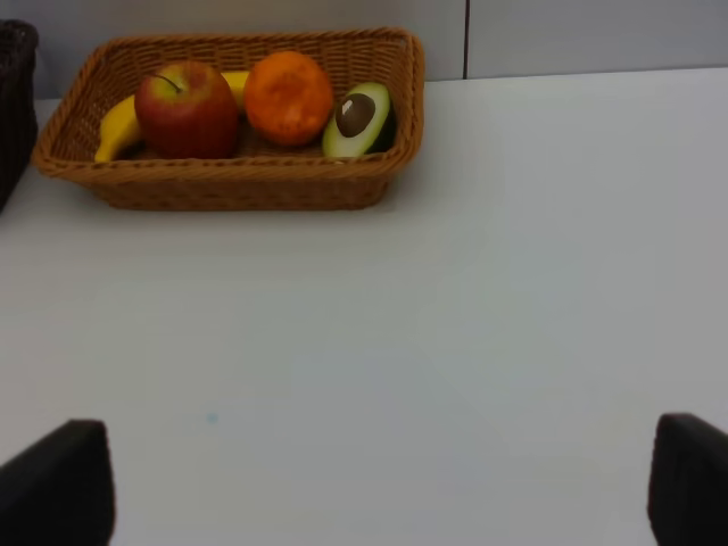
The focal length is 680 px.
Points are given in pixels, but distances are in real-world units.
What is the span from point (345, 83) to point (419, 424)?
1.115ft

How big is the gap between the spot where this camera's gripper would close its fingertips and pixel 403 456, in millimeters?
295

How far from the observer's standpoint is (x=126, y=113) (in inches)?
22.11

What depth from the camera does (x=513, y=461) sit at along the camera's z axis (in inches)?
15.65

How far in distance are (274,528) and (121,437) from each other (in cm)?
11.8

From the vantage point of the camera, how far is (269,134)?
563 millimetres

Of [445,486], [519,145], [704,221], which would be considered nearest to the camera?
[445,486]

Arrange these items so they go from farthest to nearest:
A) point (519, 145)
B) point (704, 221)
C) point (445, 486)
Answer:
point (519, 145)
point (704, 221)
point (445, 486)

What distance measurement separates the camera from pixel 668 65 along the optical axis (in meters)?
0.640

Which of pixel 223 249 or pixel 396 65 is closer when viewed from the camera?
pixel 223 249

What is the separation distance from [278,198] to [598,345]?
25.7 centimetres

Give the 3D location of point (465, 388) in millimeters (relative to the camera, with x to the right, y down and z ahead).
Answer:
(65, 70, 432)

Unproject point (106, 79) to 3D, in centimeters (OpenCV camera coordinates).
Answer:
(-22.5, -17.4, 60.8)

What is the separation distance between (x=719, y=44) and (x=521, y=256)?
1.004ft

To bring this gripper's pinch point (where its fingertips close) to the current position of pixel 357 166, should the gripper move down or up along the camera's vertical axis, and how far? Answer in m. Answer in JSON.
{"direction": "up", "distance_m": 0.109}

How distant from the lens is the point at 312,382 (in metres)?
0.444

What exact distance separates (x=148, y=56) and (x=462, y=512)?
1.573ft

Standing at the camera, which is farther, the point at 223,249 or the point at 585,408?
the point at 223,249

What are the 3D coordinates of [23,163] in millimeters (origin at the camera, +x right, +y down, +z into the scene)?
(-294, -99, 601)

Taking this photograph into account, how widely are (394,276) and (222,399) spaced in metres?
0.150

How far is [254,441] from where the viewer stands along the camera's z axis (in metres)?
0.419

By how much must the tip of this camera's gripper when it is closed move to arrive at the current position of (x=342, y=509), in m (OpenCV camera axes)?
(-0.015, 0.099, 0.266)

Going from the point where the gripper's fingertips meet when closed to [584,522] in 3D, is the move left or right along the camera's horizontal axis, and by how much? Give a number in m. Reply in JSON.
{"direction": "right", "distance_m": 0.114}

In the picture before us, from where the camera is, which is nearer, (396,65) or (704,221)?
(704,221)

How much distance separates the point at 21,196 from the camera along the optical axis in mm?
594

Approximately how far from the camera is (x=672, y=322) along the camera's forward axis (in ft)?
1.489

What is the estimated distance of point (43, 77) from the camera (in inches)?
26.47
